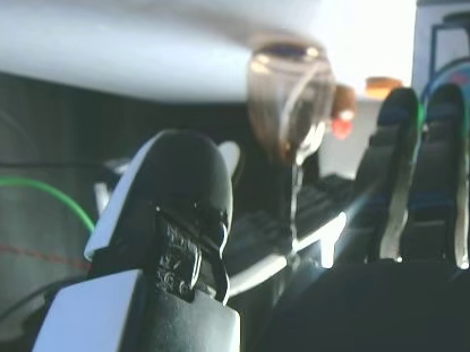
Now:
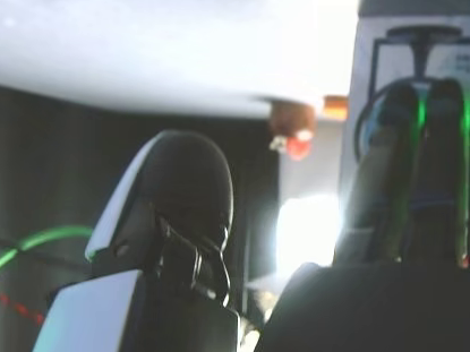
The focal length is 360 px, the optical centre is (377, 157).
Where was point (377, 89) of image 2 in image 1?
[437, 69]
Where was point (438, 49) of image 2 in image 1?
out of view
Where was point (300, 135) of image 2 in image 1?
[343, 115]
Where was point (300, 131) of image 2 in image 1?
[343, 112]
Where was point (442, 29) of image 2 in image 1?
out of view
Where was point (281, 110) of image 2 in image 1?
[325, 93]
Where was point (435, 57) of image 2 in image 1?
out of view
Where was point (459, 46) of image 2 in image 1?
out of view
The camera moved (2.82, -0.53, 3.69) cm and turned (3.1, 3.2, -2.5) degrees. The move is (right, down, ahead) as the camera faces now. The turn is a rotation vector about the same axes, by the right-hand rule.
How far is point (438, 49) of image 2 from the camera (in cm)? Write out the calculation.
Match in image 1: out of view, so can't triangulate
Estimated depth: about 18.3 cm
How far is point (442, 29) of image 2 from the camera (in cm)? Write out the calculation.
Match in image 1: out of view, so can't triangulate
Estimated depth: about 18.3 cm
